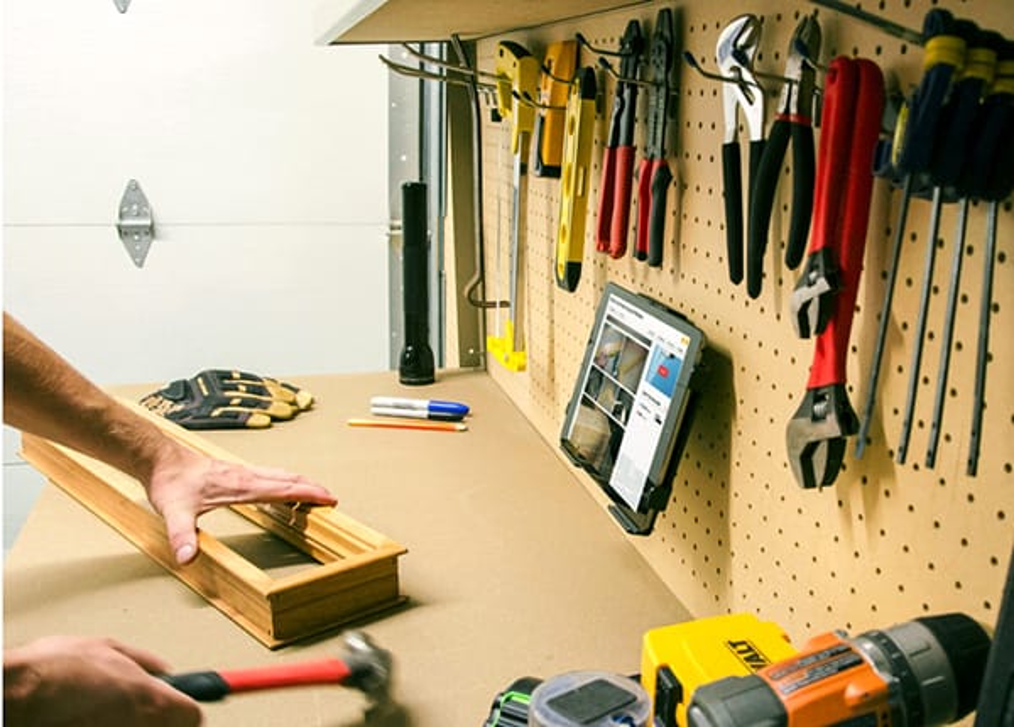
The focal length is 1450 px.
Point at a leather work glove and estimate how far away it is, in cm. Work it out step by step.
Location: (227, 401)
Endpoints: (141, 401), (311, 399)
Size in pixels = sqrt((311 - 141)^2 + (401 - 399)^2) = 170 px
Real size ≈ 22.7 cm
Depth = focal length * real size / size in pixels = 1450 * 22.7 / 170 = 193.6 cm
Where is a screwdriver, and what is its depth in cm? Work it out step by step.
Location: (940, 176)
Endpoints: (899, 460), (967, 21)
Size in pixels = sqrt((967 - 899)^2 + (460 - 21)^2) = 444 px
Real size ≈ 28.0 cm
Depth = focal length * real size / size in pixels = 1450 * 28.0 / 444 = 91.4 cm
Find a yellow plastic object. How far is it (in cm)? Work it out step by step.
Location: (575, 181)
Endpoints: (566, 289), (585, 68)
Size in pixels = sqrt((585 - 566)^2 + (289 - 68)^2) = 222 px
Real size ≈ 23.6 cm
Depth = focal length * real size / size in pixels = 1450 * 23.6 / 222 = 154.1 cm
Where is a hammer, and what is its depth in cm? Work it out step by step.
Location: (323, 672)
Endpoints: (166, 682), (391, 665)
Size in pixels = sqrt((391 - 166)^2 + (682 - 665)^2) = 226 px
Real size ≈ 18.7 cm
Depth = focal length * real size / size in pixels = 1450 * 18.7 / 226 = 120.0 cm
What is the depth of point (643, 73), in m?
1.399
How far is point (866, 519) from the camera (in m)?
1.096
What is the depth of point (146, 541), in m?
1.489
